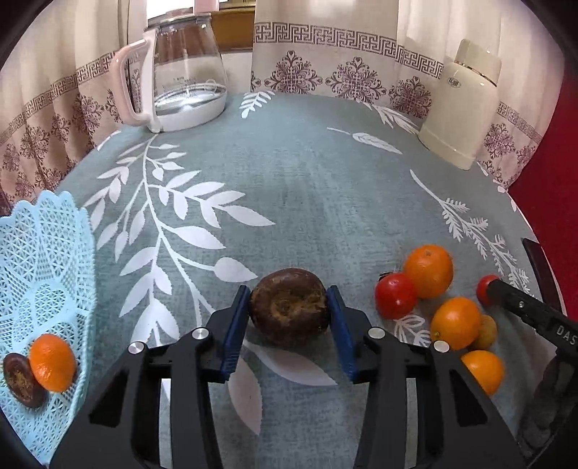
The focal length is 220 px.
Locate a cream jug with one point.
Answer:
(466, 105)

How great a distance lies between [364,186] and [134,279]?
222 millimetres

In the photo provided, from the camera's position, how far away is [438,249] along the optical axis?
13.1 centimetres

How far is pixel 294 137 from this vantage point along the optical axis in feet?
0.876

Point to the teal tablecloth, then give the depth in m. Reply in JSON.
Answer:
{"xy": [307, 188], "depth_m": 0.203}

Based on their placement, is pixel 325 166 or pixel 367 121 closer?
pixel 325 166

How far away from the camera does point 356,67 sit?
39.0 cm

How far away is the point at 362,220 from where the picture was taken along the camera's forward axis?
0.184 metres

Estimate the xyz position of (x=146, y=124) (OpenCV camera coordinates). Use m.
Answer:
(-0.216, -0.172, 0.261)

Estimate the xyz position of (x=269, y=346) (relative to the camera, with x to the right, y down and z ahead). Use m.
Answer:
(-0.010, 0.063, 0.116)

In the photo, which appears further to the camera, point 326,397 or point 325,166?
point 325,166

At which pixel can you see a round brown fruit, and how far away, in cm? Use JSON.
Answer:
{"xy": [289, 318], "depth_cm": 10.2}

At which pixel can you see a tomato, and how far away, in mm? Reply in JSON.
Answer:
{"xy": [395, 295], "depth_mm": 119}

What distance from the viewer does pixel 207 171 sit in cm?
20.9

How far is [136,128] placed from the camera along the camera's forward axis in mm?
289

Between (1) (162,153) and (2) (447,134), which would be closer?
(1) (162,153)

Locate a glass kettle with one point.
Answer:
[184,72]

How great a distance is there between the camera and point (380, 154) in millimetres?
259

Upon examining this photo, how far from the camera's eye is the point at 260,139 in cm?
25.9

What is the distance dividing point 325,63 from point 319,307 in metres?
0.528

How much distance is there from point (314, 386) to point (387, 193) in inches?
7.39

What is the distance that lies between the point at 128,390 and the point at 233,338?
0.153 ft

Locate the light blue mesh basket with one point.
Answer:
[47,252]
